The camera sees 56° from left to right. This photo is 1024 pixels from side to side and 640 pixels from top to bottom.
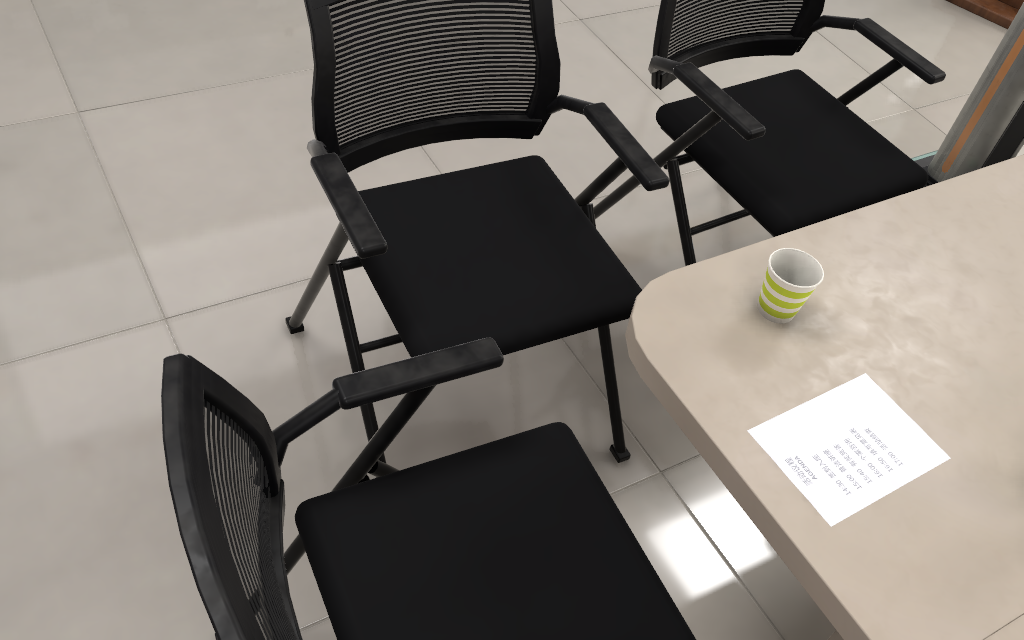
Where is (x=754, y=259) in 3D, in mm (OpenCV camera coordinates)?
(349, -87, 1376)

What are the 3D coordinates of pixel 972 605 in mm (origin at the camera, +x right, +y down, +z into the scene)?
(501, 311, 1041)

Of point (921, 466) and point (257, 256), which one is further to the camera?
point (257, 256)

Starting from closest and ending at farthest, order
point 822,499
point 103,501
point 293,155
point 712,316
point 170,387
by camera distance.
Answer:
point 170,387, point 822,499, point 712,316, point 103,501, point 293,155

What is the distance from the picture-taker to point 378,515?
1324 mm

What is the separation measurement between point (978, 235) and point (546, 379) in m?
0.96

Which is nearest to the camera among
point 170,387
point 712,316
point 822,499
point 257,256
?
point 170,387

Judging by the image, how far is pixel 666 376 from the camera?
1.20m

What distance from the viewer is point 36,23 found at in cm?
279.7

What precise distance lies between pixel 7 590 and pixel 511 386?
1.04 metres

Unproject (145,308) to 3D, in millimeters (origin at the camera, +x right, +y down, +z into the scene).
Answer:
(-818, -26, 2134)

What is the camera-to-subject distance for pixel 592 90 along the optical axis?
294.8cm

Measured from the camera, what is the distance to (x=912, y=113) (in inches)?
122.16

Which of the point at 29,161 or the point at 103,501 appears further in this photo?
the point at 29,161

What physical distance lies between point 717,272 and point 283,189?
144.0cm

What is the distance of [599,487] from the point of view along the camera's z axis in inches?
55.32

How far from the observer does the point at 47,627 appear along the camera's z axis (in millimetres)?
1636

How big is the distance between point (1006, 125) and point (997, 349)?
115.6 cm

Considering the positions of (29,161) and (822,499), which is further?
(29,161)

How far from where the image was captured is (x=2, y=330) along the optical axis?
2.04 m

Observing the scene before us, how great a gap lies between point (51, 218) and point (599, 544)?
1.64 metres

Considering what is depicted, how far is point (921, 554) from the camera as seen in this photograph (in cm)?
107.7

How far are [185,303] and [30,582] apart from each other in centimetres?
69.8
